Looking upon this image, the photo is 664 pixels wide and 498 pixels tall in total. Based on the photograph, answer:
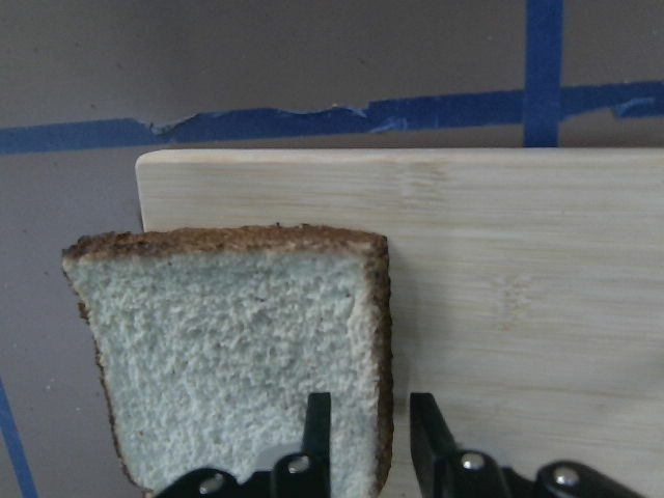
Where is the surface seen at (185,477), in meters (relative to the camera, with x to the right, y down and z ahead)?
(-0.033, 0.051, 0.106)

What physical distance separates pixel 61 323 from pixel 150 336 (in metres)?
0.079

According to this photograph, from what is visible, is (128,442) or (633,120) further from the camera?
(128,442)

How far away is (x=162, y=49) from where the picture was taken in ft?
0.534

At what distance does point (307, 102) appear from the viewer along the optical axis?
6.23 inches

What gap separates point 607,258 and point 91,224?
18.3cm

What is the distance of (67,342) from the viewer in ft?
0.695

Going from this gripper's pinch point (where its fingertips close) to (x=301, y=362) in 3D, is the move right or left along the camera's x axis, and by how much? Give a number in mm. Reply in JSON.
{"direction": "left", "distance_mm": 22}

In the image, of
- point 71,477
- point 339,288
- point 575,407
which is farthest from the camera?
point 71,477

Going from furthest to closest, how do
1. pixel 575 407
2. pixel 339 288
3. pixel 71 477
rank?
pixel 71 477 > pixel 575 407 > pixel 339 288

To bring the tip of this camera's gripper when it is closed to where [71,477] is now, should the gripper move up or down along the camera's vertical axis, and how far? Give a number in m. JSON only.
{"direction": "down", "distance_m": 0.056}

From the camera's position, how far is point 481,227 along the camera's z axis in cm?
14.6

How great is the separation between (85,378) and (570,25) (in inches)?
9.06

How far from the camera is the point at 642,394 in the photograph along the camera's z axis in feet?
0.497

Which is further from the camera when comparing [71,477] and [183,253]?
[71,477]

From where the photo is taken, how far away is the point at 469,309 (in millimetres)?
154

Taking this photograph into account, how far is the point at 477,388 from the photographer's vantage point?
16.2 centimetres

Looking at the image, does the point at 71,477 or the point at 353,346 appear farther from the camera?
the point at 71,477

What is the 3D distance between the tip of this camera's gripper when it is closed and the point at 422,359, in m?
0.027

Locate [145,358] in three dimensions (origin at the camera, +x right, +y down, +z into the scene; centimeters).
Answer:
(-6.2, 3.6, 16.0)

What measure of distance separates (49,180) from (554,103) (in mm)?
183

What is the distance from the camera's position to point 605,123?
0.466 feet

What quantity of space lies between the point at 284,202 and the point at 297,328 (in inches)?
1.61

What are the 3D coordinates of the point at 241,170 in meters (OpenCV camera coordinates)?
(-0.030, -0.025, 0.157)

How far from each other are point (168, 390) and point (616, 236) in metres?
0.148

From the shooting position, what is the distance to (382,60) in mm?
149

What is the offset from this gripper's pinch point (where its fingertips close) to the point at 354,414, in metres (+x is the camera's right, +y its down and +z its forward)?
(-0.006, -0.007, -0.013)
